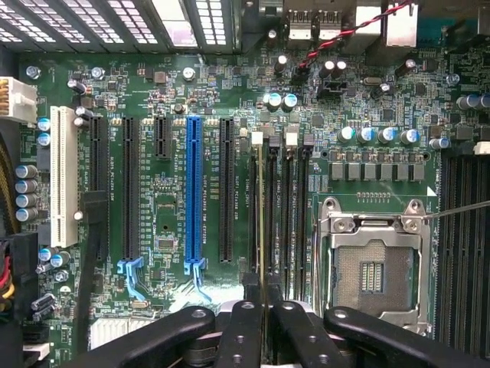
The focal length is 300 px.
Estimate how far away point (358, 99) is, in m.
0.20
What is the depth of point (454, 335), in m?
0.20
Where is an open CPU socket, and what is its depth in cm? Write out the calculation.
Location: (373, 268)
Edge pixels: (324, 264), (429, 266)
Size in pixels = sqrt((429 - 324)^2 + (266 - 264)^2) = 105 px
Physical size: about 7.0 cm
Depth = focal length * physical size / size in pixels = 300 * 7.0 / 105 = 20.0 cm
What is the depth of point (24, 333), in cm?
19.3
